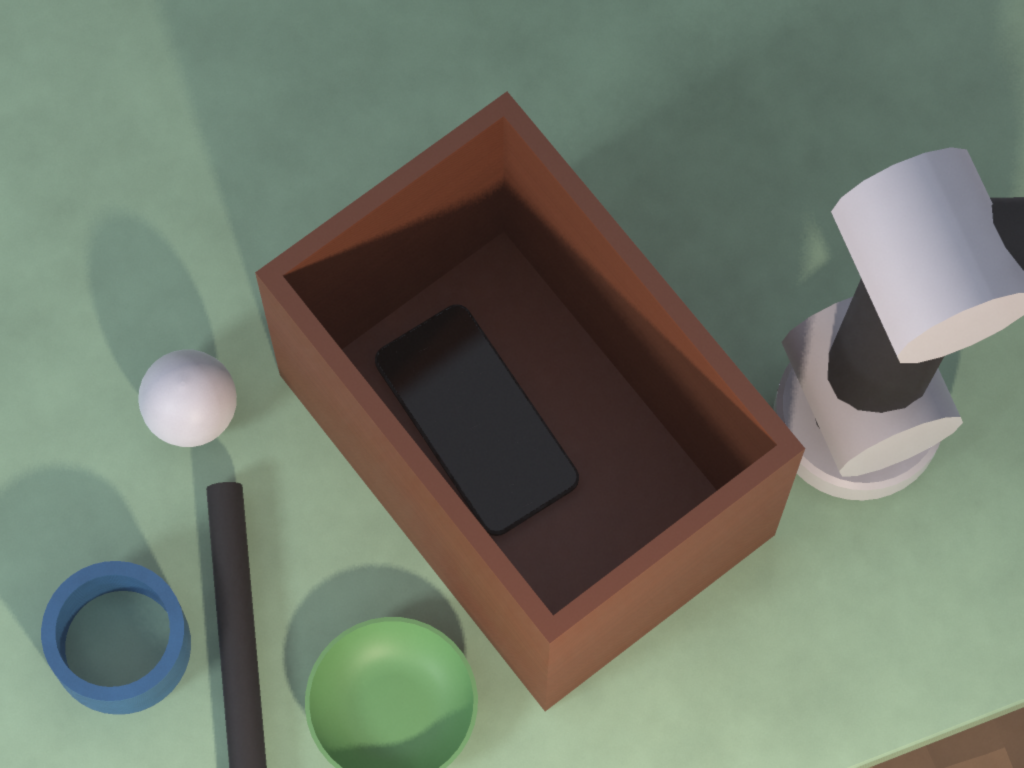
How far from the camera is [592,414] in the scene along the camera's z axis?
210.6 centimetres

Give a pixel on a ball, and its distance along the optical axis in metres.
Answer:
(187, 398), 2.043 metres

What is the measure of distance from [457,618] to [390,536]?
2.90 inches

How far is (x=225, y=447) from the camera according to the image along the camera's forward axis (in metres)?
2.101

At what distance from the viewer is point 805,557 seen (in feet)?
6.823

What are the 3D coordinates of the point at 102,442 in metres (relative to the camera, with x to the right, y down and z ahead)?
(-0.283, 0.040, 2.102)

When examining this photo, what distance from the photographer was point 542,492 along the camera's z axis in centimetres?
208.1

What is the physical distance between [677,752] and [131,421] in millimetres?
440

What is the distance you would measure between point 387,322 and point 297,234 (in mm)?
92

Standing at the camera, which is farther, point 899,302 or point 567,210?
point 567,210

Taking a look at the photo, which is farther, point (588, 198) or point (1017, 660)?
point (1017, 660)

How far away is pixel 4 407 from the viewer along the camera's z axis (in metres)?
2.109

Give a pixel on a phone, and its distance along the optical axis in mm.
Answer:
(476, 419), 2096 mm

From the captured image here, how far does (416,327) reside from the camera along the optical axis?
6.941 ft

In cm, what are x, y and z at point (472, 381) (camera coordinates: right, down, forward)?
(-2.7, -0.2, 210.4)

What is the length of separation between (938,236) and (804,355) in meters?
0.271

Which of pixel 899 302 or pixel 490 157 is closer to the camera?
pixel 899 302

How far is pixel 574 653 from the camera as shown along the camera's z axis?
6.331 ft

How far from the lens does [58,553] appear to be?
6.821ft
